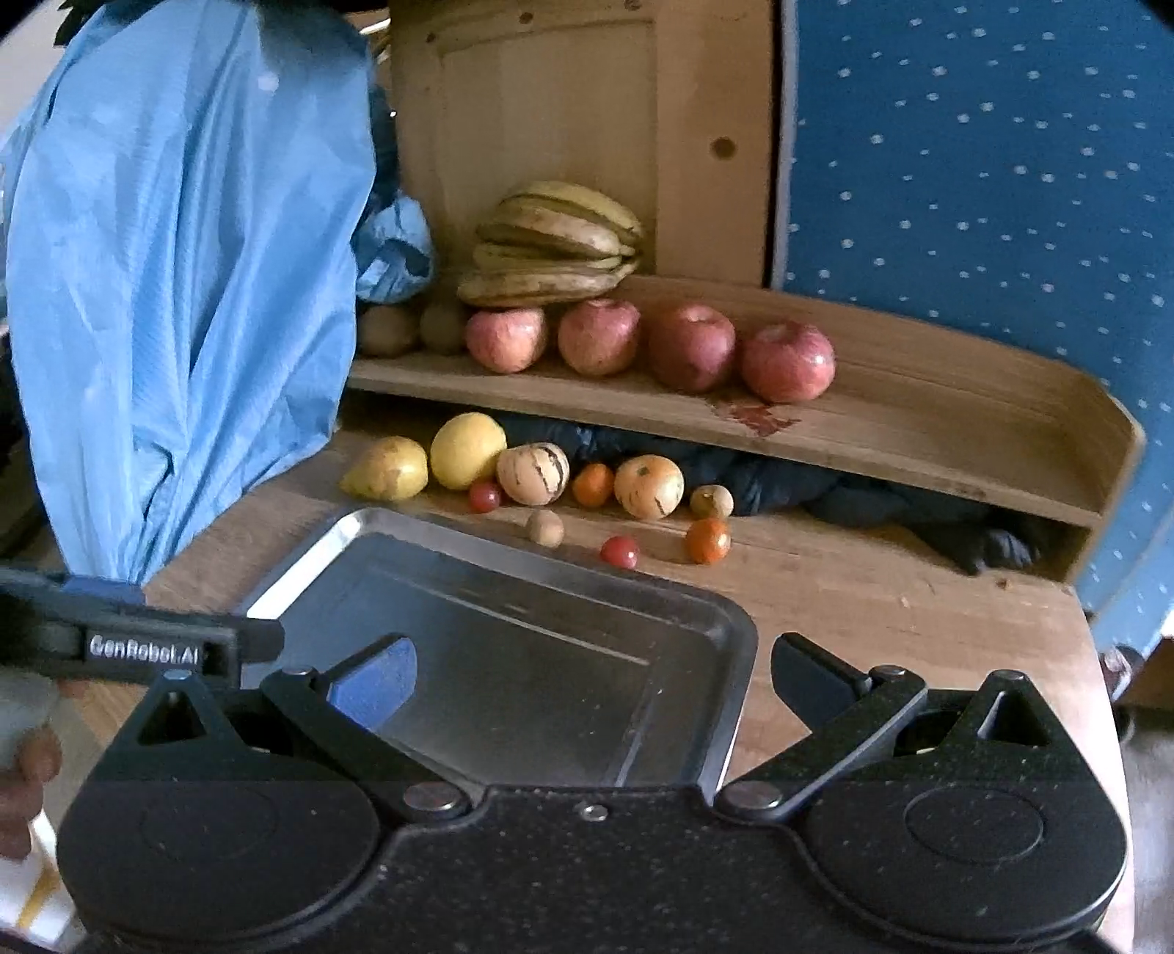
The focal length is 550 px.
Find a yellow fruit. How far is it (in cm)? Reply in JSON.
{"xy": [467, 450], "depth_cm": 39.1}
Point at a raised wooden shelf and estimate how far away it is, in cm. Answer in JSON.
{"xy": [918, 434], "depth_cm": 34.9}
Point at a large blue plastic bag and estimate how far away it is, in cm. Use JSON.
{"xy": [184, 257], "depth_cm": 29.3}
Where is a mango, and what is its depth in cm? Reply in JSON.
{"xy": [386, 470], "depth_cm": 37.9}
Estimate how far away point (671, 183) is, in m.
0.373
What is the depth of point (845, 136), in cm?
29.6
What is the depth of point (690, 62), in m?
0.305
